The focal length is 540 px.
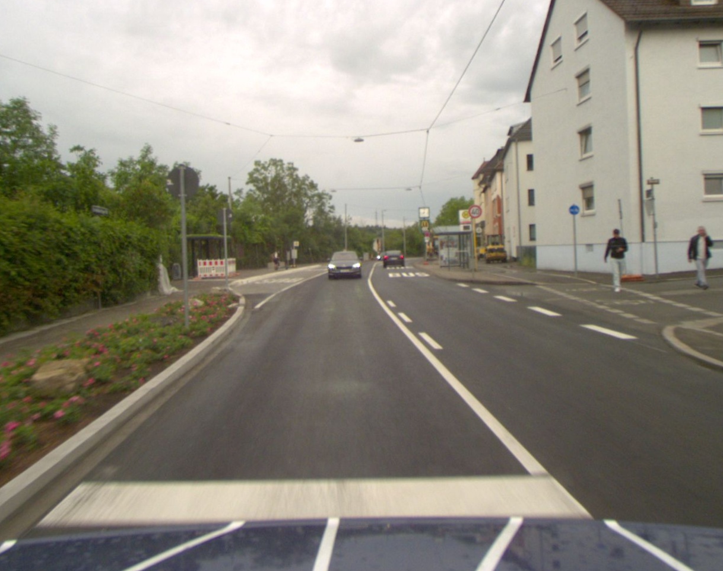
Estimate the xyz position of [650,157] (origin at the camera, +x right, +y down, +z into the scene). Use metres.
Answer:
(11.25, -5.07, 21.50)

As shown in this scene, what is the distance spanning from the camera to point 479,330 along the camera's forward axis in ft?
33.9

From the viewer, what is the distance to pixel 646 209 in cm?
2160

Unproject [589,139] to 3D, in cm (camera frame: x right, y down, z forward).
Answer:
(1057, -691, 2542)

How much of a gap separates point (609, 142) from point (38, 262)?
2166 centimetres

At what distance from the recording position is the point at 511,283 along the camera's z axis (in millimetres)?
21302

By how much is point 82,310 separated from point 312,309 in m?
5.96

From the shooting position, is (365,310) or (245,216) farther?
(245,216)

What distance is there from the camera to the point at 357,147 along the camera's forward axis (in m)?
27.4

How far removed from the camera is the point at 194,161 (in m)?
54.6

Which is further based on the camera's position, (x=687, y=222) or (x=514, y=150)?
(x=514, y=150)

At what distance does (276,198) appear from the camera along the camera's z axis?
223ft

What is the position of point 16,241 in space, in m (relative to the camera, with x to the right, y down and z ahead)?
(-6.50, -0.85, 9.80)

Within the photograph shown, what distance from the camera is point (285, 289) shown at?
2278 cm

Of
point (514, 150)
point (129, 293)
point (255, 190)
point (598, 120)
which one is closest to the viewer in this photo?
point (129, 293)

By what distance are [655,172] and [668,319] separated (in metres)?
12.4

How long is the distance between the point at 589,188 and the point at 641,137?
4053mm

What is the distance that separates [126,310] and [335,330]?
7.17m

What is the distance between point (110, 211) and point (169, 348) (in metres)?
11.2

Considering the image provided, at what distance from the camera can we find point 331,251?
7725cm

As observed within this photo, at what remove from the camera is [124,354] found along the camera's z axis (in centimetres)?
767

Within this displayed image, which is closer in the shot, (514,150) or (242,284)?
(242,284)

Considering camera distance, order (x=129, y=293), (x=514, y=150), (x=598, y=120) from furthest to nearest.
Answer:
(x=514, y=150), (x=598, y=120), (x=129, y=293)
